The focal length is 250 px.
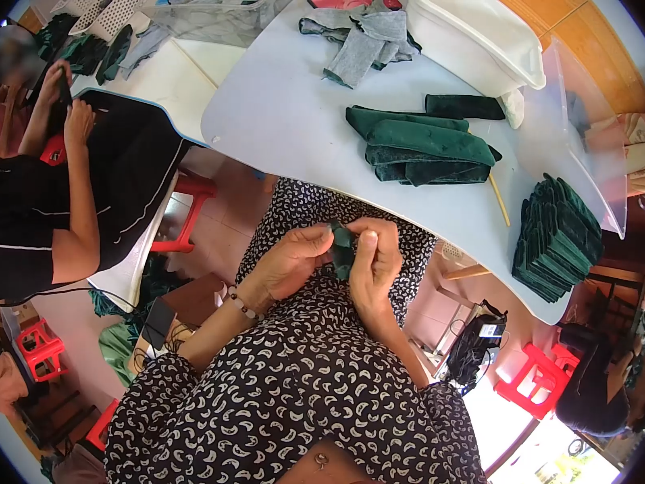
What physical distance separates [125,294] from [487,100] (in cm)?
103.1

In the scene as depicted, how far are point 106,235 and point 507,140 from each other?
2.843 feet

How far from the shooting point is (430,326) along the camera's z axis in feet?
3.544

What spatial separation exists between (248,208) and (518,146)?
917 mm

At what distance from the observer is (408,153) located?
0.919 feet

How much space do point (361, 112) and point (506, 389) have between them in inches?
66.31

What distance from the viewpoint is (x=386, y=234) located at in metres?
0.281

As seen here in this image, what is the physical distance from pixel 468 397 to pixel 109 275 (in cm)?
186.0

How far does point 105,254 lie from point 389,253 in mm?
625

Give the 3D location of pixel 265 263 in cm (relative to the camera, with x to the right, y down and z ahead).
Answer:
(-6.7, 2.6, 29.0)

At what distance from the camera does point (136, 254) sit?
1.882 feet

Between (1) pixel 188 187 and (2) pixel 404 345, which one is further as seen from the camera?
(1) pixel 188 187

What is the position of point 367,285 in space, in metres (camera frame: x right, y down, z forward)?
(0.053, 0.052, 0.291)

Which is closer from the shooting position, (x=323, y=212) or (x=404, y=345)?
(x=404, y=345)

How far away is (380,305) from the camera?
0.311 metres

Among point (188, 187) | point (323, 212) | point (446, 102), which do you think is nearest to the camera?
point (446, 102)

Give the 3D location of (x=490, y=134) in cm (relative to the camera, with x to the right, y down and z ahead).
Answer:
(28.4, -17.8, 31.8)

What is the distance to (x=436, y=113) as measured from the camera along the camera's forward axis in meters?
0.297

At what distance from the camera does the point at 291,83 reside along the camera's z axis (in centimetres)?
29.1

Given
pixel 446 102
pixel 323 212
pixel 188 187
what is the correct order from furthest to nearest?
1. pixel 188 187
2. pixel 323 212
3. pixel 446 102

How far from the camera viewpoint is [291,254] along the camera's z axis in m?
0.287

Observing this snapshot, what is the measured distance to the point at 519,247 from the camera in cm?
31.2

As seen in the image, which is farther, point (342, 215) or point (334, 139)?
point (342, 215)
